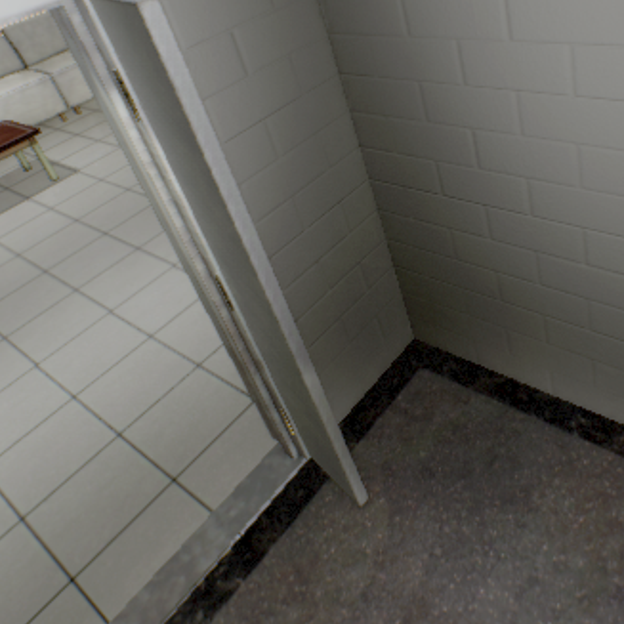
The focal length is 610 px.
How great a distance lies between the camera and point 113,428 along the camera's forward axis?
11.6 ft

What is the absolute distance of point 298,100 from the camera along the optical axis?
224 cm

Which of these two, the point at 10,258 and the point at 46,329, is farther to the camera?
the point at 10,258

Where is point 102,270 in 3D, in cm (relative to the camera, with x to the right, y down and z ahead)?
(-148, -36, 479)

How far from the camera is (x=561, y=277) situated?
2204 millimetres

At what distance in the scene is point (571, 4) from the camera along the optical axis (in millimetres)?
1471

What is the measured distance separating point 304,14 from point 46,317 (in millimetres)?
3122

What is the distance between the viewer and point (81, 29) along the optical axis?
1.73m

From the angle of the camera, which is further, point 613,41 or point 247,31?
point 247,31

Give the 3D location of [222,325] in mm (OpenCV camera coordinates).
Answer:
(-323, 27, 2486)

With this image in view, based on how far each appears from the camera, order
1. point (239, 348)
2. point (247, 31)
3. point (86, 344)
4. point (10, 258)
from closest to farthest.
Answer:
1. point (247, 31)
2. point (239, 348)
3. point (86, 344)
4. point (10, 258)

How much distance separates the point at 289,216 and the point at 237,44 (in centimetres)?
68

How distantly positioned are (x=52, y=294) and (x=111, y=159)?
7.24 ft

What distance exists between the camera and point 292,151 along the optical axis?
2308 mm

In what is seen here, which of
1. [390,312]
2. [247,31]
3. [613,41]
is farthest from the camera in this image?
[390,312]

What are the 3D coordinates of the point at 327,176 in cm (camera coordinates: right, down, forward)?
(7, -56, 247)

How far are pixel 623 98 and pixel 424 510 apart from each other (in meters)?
1.77

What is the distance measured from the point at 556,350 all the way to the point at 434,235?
71cm

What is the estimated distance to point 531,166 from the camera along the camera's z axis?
6.41 feet

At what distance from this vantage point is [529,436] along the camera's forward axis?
8.69 feet

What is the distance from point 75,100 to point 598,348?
7227 mm

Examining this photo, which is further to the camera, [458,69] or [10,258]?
[10,258]

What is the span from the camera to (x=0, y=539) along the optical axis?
10.6ft
